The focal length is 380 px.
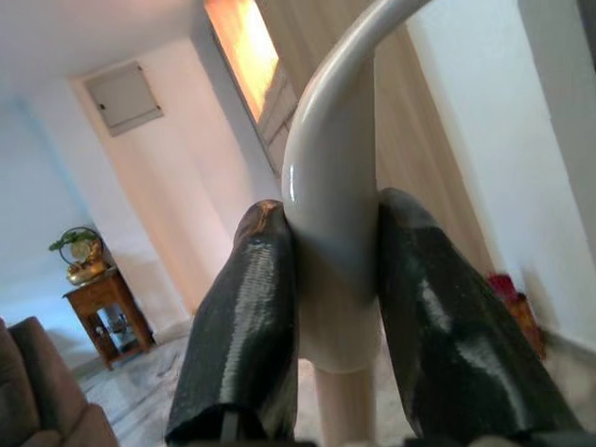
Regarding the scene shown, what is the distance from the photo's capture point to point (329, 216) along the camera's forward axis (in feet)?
0.26

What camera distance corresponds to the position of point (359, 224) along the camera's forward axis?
80 mm

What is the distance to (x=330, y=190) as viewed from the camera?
7.6 centimetres

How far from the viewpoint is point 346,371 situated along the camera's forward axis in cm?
10.1

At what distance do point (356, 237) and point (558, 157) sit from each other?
1028mm

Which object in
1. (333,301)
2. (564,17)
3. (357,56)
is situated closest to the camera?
(357,56)

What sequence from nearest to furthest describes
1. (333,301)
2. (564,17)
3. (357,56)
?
(357,56)
(333,301)
(564,17)

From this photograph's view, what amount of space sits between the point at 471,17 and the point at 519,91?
0.757ft

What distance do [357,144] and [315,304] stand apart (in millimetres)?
37

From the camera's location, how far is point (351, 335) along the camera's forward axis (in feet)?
0.31

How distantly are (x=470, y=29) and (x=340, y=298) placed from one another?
3.702 ft

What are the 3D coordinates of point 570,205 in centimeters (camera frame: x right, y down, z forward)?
(66.2, -4.5, 92.1)

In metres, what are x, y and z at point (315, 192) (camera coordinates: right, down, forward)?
(0.003, -0.006, 0.076)

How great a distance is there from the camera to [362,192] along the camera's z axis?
78mm

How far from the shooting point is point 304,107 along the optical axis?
2.85 inches

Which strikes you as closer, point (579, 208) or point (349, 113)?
point (349, 113)

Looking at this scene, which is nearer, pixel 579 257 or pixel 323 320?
pixel 323 320

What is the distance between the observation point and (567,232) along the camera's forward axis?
0.97m

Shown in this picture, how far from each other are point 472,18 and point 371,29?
3.646 ft

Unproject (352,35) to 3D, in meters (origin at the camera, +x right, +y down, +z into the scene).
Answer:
(0.009, -0.033, 0.066)

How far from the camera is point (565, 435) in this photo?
0.08 metres

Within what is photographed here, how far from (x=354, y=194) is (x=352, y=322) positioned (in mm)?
32

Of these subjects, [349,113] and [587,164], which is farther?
[587,164]
